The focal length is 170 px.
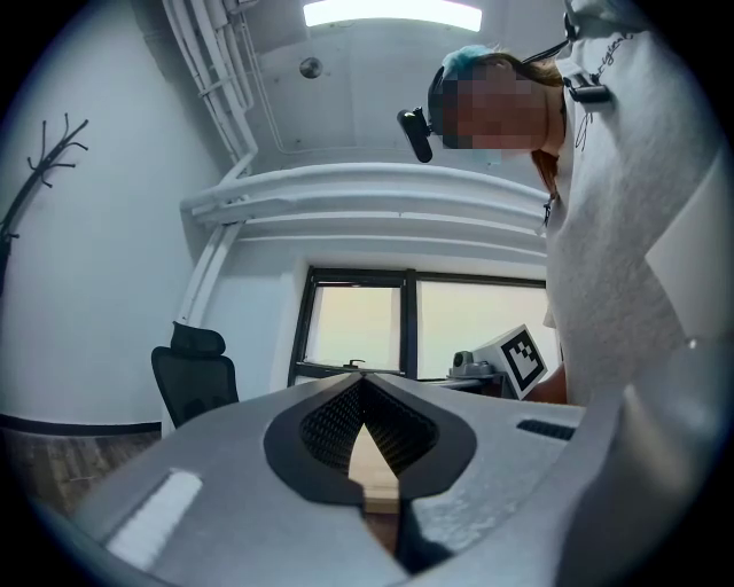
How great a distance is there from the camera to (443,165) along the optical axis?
63.54 inches

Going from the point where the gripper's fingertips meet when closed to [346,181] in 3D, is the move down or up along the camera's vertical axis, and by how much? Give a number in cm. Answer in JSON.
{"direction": "up", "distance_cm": 70.2}

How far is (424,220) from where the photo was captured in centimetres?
125.1

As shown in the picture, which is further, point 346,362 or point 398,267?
point 398,267

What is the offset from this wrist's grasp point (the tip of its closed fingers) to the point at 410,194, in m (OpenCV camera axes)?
(0.292, -0.674, 0.931)

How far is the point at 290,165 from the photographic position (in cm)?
173.5

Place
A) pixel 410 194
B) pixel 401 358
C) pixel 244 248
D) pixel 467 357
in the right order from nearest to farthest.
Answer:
pixel 467 357 < pixel 410 194 < pixel 401 358 < pixel 244 248

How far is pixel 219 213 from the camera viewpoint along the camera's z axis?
117.3 centimetres

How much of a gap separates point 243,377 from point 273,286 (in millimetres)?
700

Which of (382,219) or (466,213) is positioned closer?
(466,213)

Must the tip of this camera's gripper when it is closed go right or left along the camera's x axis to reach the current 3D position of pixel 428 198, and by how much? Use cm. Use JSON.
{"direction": "right", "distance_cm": 41.2}

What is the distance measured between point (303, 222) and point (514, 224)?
170.2cm

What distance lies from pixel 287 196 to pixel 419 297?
1.337 meters

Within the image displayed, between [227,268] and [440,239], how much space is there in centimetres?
189.2

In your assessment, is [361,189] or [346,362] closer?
[361,189]

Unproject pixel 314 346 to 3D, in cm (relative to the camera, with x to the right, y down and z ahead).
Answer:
(-41.3, 48.7, 138.2)

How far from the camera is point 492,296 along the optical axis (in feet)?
4.714

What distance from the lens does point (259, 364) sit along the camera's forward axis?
1.014 meters

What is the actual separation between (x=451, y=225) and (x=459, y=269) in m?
0.407

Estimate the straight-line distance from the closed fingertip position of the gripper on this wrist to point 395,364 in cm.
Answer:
131.6

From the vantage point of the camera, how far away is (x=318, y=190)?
3.671ft

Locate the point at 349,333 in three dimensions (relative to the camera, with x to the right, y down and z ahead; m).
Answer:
(-0.125, 0.369, 1.409)

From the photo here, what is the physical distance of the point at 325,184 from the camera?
0.974 metres

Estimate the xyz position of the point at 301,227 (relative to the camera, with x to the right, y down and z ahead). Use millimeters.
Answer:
(-545, -528, 1407)

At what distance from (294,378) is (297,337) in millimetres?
331

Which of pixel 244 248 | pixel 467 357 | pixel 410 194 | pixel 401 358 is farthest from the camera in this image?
pixel 244 248

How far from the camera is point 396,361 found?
1.295 meters
